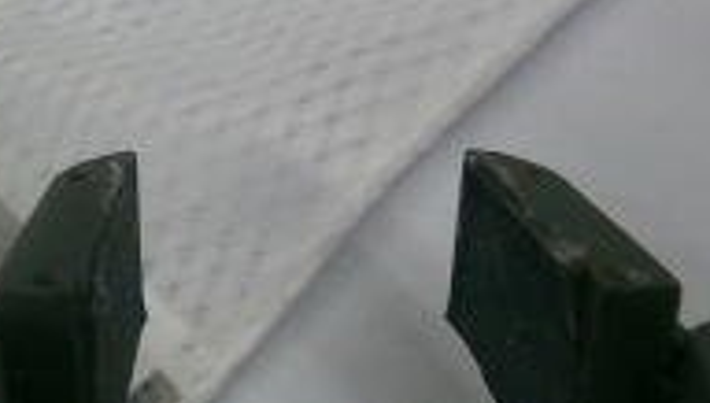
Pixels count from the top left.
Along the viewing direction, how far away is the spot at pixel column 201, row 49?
The z-distance from the camera to the spot at pixel column 201, row 49 is 17.0 centimeters.
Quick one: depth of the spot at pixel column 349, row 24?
Along the camera's viewing axis, the spot at pixel column 349, row 24 is 16.9 centimeters out.
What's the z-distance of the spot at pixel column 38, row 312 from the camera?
The range from the camera to the spot at pixel column 38, row 312 is 7.0 centimeters.
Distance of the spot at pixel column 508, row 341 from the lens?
The camera sees the spot at pixel column 508, row 341 at a depth of 8.9 centimeters.
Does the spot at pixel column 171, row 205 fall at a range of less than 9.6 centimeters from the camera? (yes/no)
no
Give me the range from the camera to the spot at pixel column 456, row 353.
Along the camera's viewing axis, the spot at pixel column 456, row 353 is 13.4 centimeters out.
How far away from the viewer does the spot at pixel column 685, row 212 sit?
From the viewpoint of this photo, the spot at pixel column 685, row 212 is 14.1 centimeters away.
